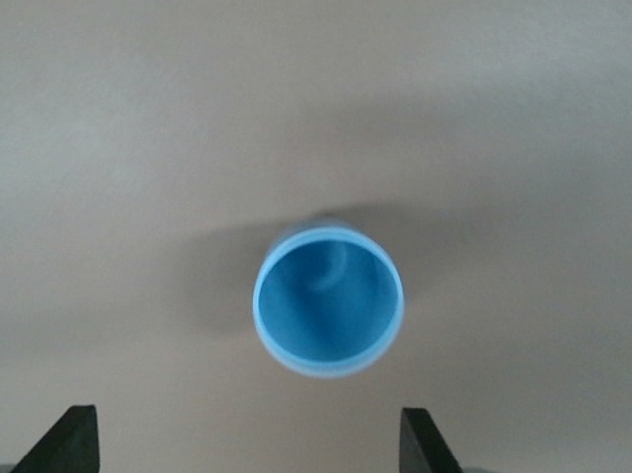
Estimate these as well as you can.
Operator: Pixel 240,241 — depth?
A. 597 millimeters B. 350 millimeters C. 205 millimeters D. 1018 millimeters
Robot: B
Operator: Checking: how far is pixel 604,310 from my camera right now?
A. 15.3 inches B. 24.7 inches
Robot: A
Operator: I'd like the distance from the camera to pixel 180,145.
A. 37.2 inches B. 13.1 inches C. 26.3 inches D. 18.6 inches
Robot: B
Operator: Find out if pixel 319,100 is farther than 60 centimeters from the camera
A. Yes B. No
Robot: B
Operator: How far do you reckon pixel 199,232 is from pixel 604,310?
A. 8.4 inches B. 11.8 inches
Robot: B
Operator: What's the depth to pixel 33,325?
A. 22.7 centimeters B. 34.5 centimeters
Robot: B
